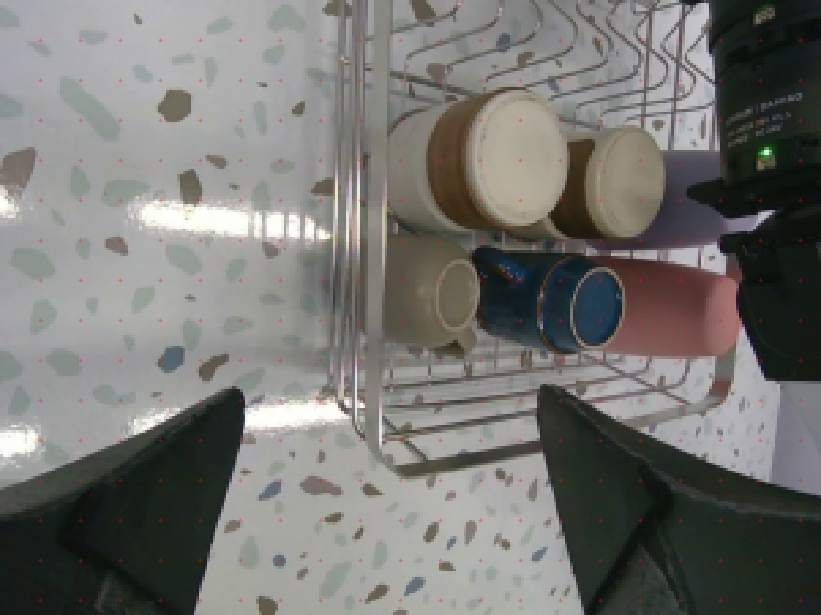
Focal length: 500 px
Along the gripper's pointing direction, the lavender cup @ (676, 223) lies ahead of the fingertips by 181 mm.
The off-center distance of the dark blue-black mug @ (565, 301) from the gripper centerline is 92 mm to the right.
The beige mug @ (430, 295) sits 114 mm from the gripper's fingertips.
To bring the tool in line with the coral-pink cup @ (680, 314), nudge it right.
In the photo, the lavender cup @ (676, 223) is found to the right of the gripper.
